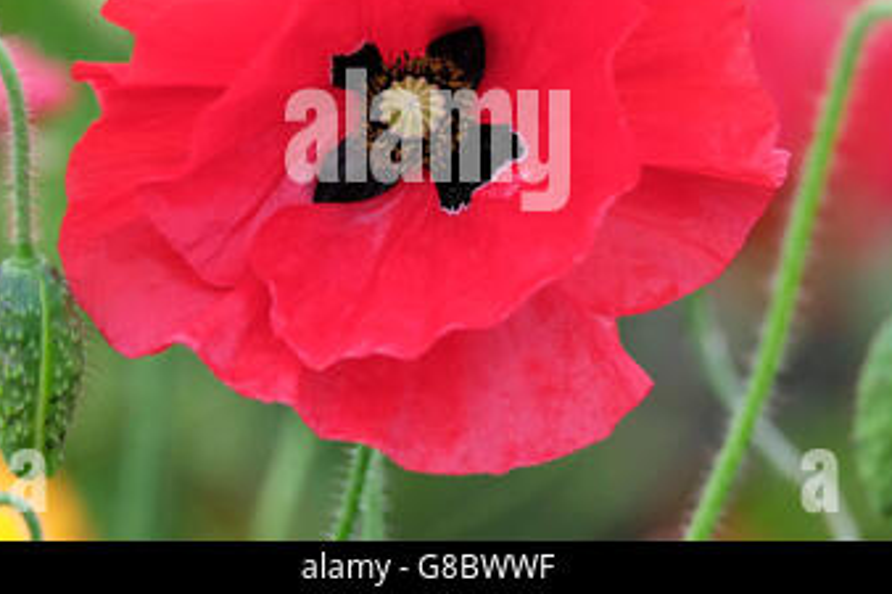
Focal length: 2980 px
The dark flower center at column 418, row 125 sits 31 cm from the camera.
The distance between the camera and the red poppy flower at column 420, row 19 comes out to 30 cm.
From the lens, the spot at pixel column 125, row 262 is about 29 cm away.
The spot at pixel column 286, row 212 and the dark flower center at column 418, row 125 sit about 2 cm from each other.
The distance between the camera and the spot at pixel column 494, row 133 comes out to 31 cm.
Along the camera's viewing axis, the spot at pixel column 286, row 212 is 29 cm out.
